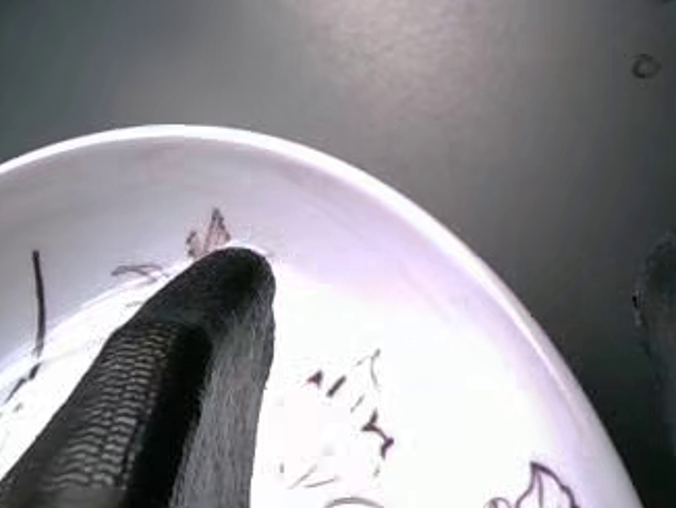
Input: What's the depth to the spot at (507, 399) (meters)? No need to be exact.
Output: Estimated at 0.12m.
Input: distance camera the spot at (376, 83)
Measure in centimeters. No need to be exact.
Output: The spot at (376, 83) sits about 19cm away.
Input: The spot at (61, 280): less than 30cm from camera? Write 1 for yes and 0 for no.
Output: 1
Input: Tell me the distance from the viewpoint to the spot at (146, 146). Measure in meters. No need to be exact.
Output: The camera is 0.16m from the spot at (146, 146).
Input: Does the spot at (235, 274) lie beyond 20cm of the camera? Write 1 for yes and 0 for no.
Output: 0
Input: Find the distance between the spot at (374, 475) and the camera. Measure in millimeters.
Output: Approximately 140mm.
